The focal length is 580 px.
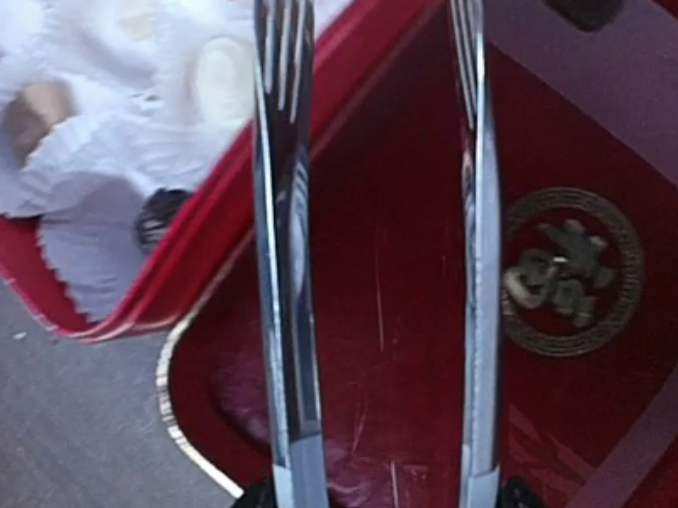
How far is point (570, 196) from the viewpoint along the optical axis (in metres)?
0.179

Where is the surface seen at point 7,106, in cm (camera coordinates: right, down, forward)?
(-13.4, -5.6, 20.0)

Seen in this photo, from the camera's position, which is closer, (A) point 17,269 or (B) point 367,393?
(A) point 17,269

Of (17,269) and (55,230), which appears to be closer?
(17,269)

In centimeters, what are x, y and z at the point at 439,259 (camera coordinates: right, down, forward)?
(3.2, 0.2, 18.5)

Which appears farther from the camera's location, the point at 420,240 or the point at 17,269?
the point at 420,240

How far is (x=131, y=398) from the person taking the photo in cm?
20.0

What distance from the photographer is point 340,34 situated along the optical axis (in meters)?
0.140

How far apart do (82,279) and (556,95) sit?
0.171 m

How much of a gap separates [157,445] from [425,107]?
0.154 metres

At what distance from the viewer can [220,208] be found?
0.149m

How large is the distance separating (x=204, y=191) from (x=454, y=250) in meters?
0.085

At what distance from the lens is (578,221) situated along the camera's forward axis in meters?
0.178

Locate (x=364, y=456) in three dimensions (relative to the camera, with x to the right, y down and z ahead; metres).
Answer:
(0.008, 0.068, 0.185)

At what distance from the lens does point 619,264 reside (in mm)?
176

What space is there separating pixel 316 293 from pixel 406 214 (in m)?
0.039

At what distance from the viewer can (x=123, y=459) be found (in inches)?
7.86

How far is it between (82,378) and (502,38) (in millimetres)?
199

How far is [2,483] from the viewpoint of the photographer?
208mm

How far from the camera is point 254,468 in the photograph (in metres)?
0.183

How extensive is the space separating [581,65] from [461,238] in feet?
0.247
